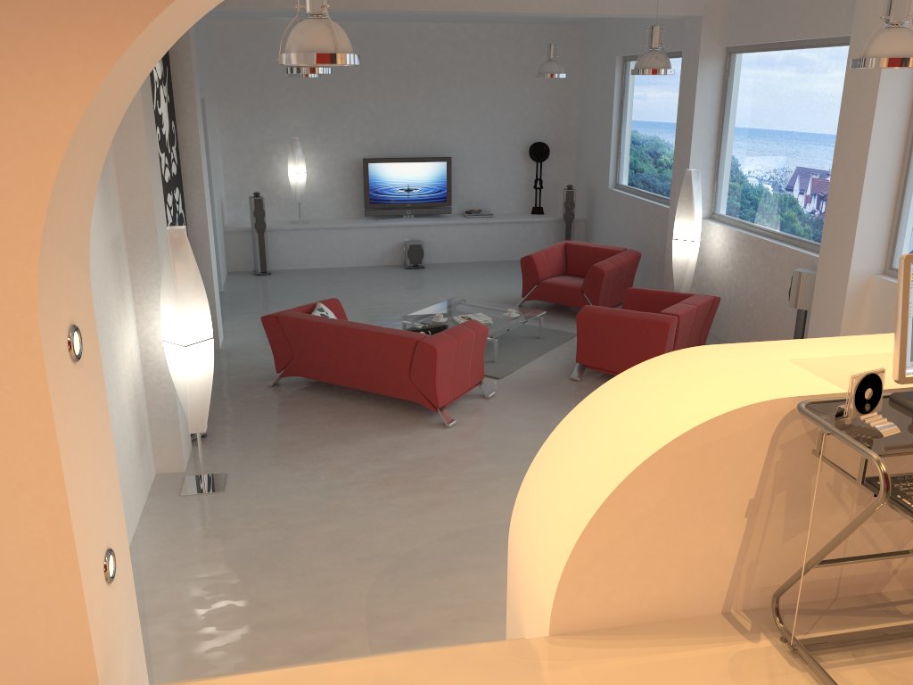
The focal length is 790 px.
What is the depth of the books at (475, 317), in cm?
818.7
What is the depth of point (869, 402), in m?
2.08
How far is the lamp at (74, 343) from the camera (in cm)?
214.7
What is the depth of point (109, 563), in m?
2.36
